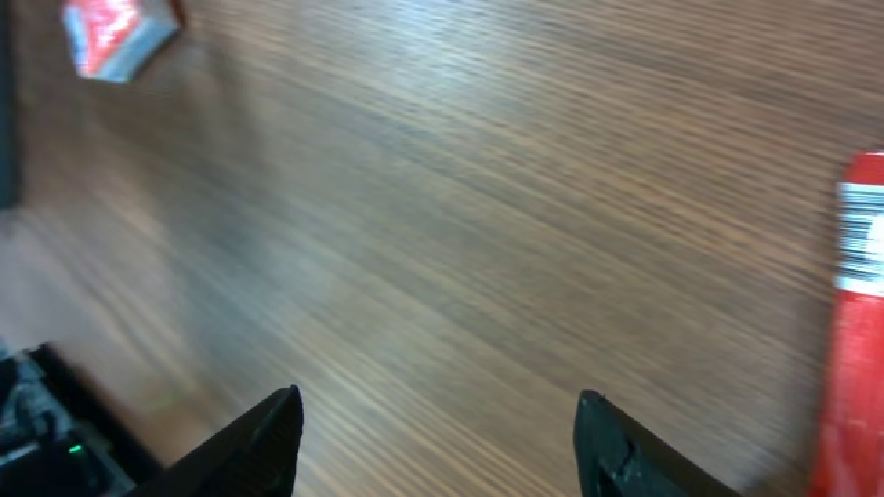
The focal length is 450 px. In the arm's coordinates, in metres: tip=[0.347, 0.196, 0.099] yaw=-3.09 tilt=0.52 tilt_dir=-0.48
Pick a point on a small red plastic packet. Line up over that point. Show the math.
Small red plastic packet: at (118, 28)
Going straight down, the gripper lands at: (552, 289)
Offset right in the picture ≈ -0.251 m
Offset up in the picture ≈ 0.130 m
Picture right, in the arm's axes = (cos(yaw), sin(yaw)) = (cos(-3.09), sin(-3.09)) = (-0.999, -0.052)
Picture up, in the arm's axes = (-sin(yaw), cos(yaw)) = (0.052, -0.999)
Move = offset right × picture right + offset up × picture up = -0.251 × (-0.999, -0.052) + 0.130 × (0.052, -0.999) = (0.258, -0.117) m
Target = tip + move = (0.347, 0.196) + (0.258, -0.117) = (0.605, 0.079) m
Distance to move = √(0.258² + (-0.117)²) = 0.283 m
Lined up to begin with (within 0.02 m)? 0.283 ≥ 0.02, so no
